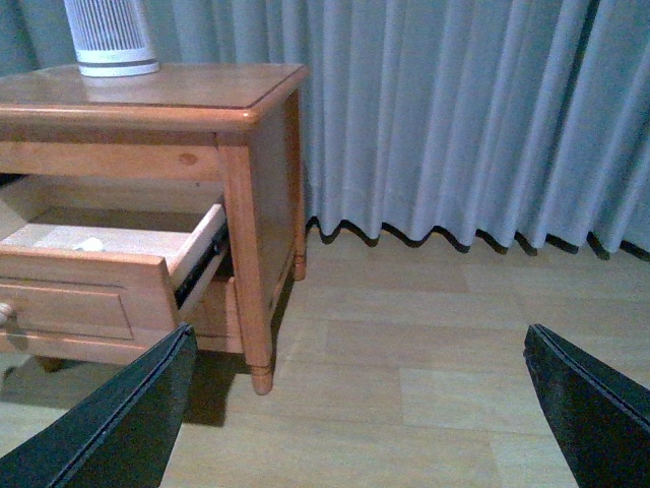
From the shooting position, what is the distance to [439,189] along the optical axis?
1083mm

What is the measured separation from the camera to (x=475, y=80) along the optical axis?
0.915 meters

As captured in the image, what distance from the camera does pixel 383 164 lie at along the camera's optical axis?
1005 millimetres

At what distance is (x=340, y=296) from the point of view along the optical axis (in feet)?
3.187

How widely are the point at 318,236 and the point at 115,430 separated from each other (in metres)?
1.134

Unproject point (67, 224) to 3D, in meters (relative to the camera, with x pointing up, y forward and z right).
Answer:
(0.037, 0.608, -0.391)

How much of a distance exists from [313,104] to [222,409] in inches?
27.32

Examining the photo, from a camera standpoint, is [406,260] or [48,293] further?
[406,260]

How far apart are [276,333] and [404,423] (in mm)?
320

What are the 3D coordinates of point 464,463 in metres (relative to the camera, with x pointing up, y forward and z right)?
(-0.331, 0.620, 0.215)

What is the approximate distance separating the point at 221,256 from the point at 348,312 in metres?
0.454

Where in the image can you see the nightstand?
(153, 102)

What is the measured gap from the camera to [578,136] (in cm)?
96.1

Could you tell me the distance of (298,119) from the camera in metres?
0.797

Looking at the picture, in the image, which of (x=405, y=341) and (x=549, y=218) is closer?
(x=405, y=341)

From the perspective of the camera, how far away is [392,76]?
0.892 m

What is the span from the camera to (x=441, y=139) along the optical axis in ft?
3.248
